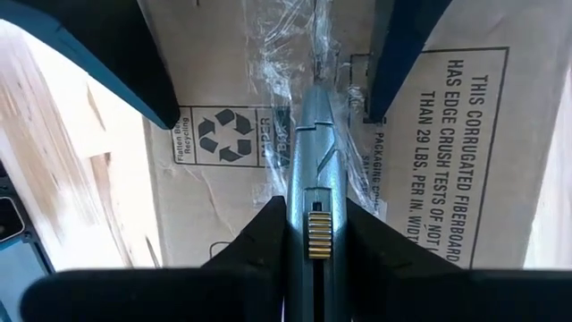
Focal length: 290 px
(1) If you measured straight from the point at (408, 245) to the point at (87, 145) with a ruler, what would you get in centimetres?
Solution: 31.9 cm.
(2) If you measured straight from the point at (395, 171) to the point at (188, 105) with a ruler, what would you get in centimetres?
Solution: 9.4 cm.
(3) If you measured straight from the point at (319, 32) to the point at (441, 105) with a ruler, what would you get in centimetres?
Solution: 5.4 cm.
